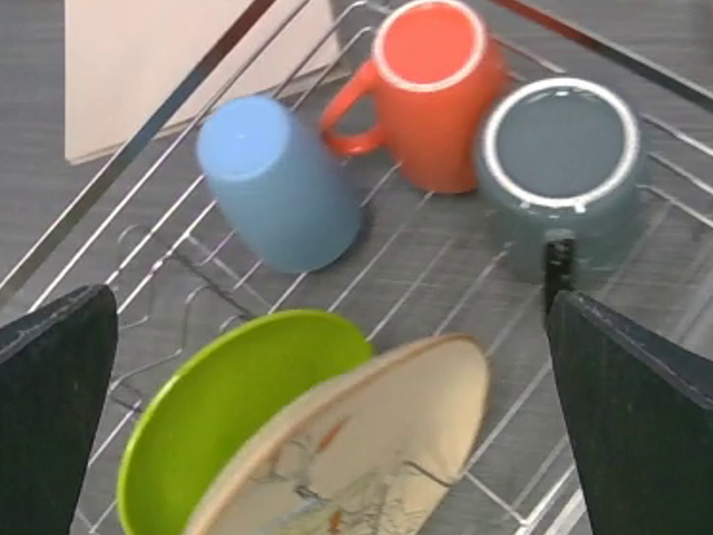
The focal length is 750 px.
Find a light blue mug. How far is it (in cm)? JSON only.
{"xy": [287, 197], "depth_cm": 39.3}
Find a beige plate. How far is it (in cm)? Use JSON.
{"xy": [304, 522], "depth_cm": 32.8}
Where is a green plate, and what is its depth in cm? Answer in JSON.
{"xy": [266, 363], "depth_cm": 35.9}
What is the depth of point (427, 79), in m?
0.374
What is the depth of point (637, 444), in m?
0.105
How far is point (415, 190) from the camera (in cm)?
49.3
